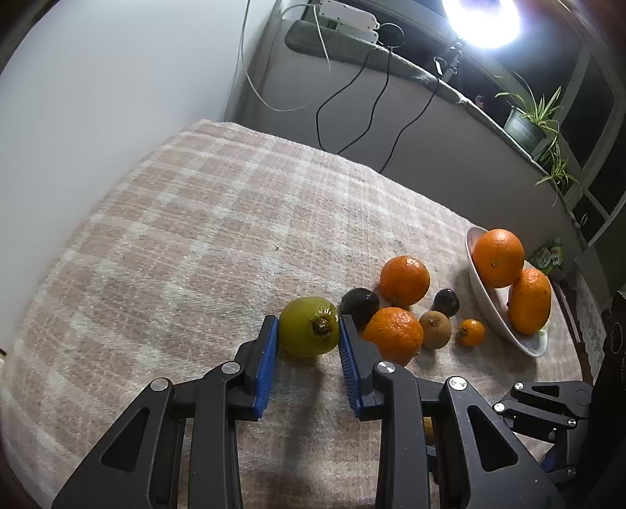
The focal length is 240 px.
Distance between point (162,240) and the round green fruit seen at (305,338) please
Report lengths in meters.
0.112
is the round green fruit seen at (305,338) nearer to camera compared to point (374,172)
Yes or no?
yes
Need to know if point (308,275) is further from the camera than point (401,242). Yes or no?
no
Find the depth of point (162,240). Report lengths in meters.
0.139
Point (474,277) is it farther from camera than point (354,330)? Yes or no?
yes
